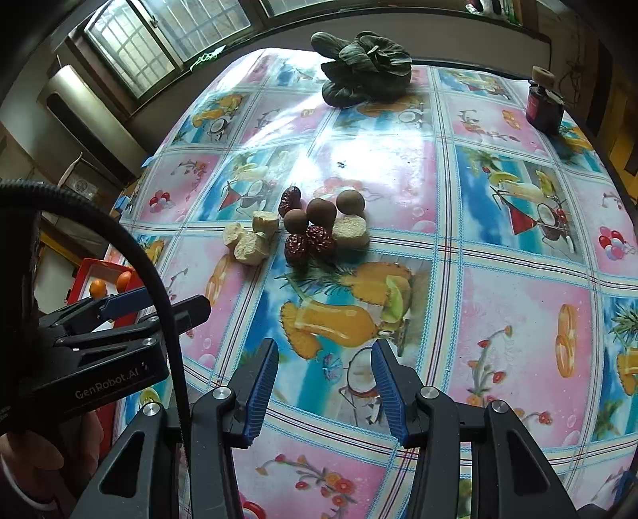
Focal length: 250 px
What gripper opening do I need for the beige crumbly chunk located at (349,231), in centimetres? 2.6 cm
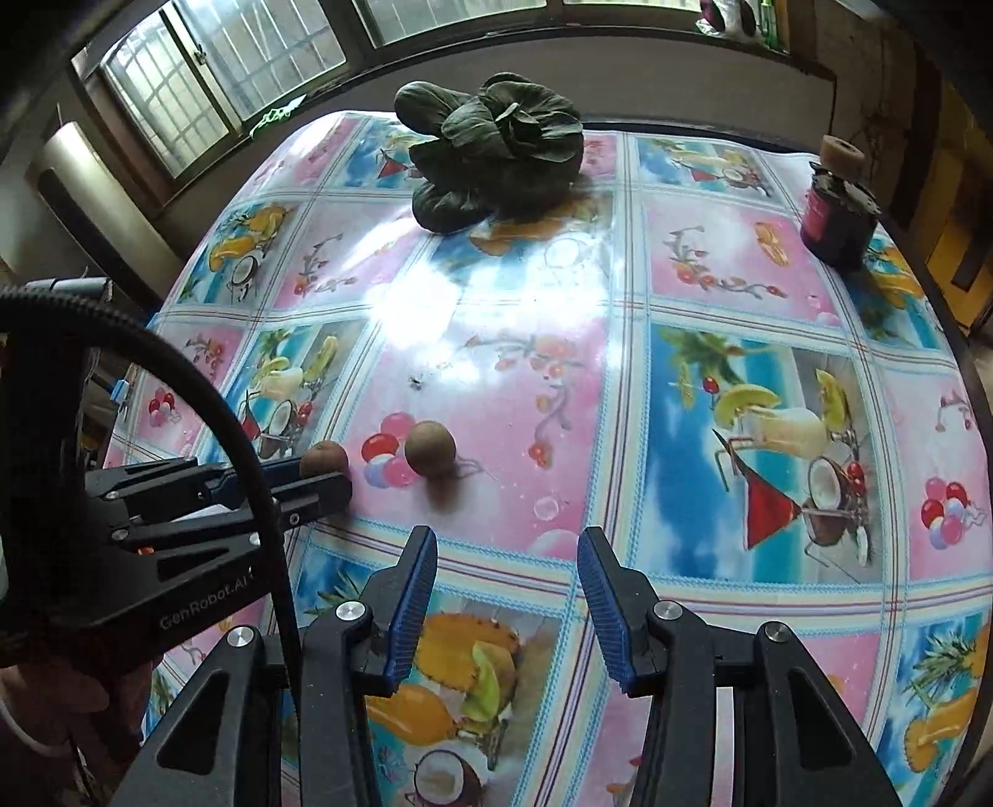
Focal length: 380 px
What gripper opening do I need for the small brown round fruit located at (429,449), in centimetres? 2.2 cm
